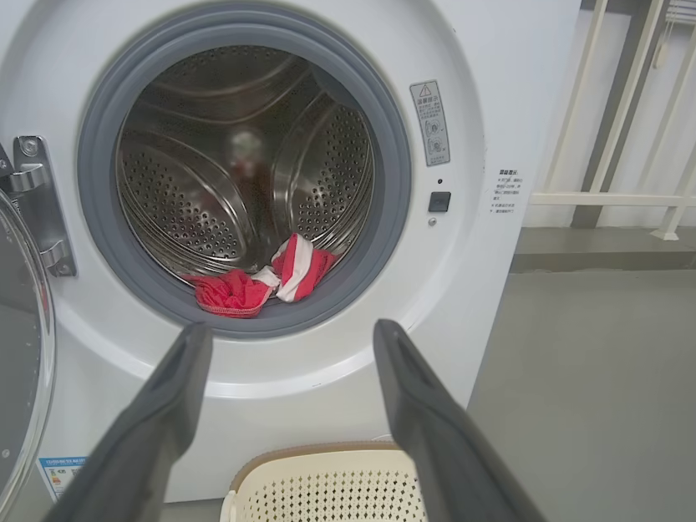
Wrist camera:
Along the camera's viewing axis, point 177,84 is 0.677 m out.
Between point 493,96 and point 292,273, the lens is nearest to point 493,96.
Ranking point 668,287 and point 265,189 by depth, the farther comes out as point 668,287.
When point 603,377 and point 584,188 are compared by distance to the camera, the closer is point 603,377.
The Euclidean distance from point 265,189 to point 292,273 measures 0.305 m.
